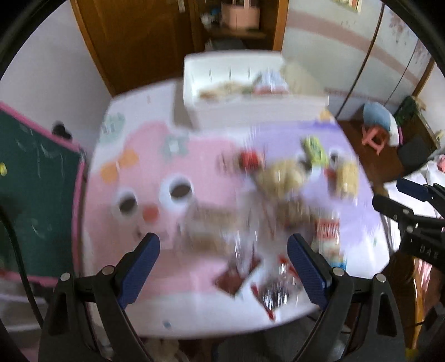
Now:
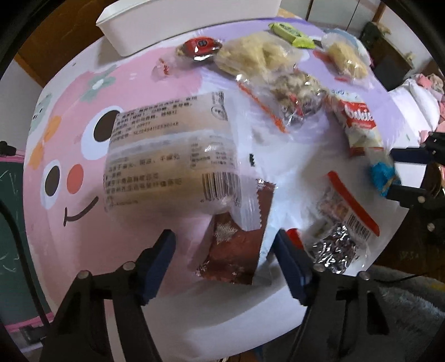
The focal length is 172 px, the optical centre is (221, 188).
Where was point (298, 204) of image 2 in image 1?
[268, 271]
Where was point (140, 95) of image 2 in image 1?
[205, 180]
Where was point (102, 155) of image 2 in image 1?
[175, 211]
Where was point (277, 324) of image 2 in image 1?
[240, 325]
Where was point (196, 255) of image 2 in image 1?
[214, 279]
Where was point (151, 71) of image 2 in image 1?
[215, 164]
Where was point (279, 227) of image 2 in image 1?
[255, 278]
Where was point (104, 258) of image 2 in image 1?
[162, 266]
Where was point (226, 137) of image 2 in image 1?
[245, 238]
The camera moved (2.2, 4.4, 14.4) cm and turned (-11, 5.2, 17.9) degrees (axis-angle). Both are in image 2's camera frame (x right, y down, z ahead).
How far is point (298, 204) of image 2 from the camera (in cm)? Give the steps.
In image 1: (268, 271)
Lens distortion: too large to triangulate
Depth by eye ≈ 12.4 cm
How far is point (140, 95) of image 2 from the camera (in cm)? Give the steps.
In image 1: (205, 180)
Lens distortion: too large to triangulate
Depth by eye ≈ 15.3 cm
